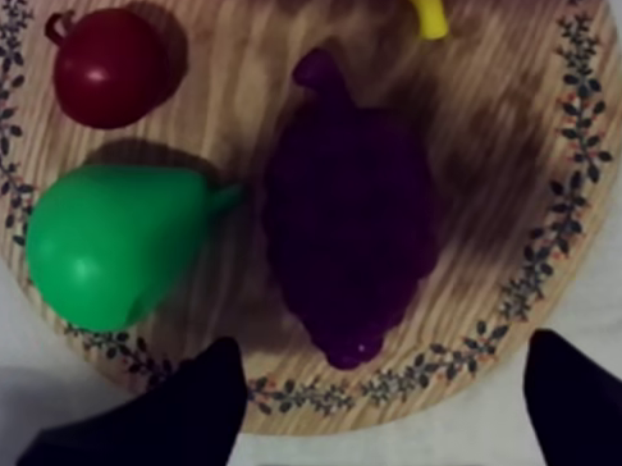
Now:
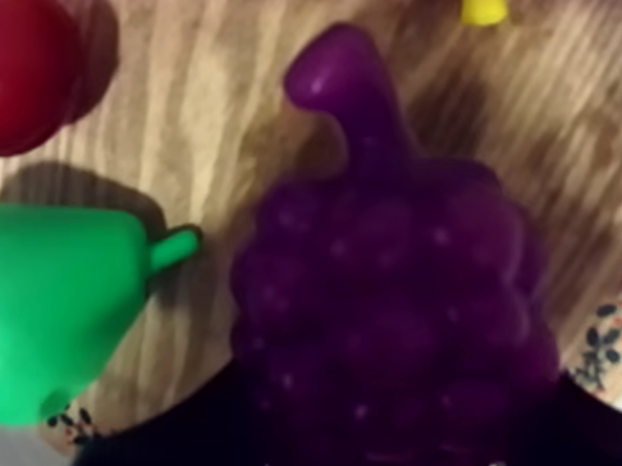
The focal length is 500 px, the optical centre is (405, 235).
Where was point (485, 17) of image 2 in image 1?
[434, 33]
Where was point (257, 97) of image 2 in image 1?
[287, 90]
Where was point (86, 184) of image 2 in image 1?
[159, 155]
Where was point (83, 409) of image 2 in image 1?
[141, 337]
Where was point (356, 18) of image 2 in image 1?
[350, 36]
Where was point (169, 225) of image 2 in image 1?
[224, 180]
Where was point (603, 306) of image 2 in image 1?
[533, 230]
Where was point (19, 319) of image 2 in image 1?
[128, 231]
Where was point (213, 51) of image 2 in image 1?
[256, 60]
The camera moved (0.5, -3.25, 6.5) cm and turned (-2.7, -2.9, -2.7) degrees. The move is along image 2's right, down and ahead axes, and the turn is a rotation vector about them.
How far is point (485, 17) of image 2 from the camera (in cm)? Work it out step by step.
Match in image 1: (434, 33)
Lens distortion: too large to triangulate
Depth ≈ 11.5 cm
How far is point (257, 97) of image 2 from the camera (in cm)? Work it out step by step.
Match in image 1: (287, 90)
Lens distortion: too large to triangulate
Depth ≈ 12.7 cm
